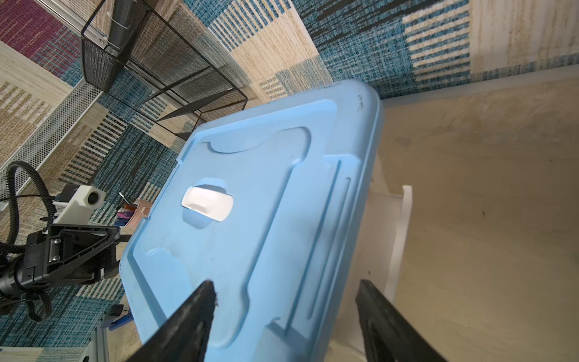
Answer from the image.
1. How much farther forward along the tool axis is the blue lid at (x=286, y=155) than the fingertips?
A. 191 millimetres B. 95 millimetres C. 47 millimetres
B. 95 millimetres
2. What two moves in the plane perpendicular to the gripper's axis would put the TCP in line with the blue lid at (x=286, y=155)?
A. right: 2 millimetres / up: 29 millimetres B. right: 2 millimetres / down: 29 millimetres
A. right: 2 millimetres / up: 29 millimetres
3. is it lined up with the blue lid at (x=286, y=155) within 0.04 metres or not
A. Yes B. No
A. Yes
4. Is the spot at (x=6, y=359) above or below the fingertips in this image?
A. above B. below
B. below
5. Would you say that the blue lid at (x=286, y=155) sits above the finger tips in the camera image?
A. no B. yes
B. yes
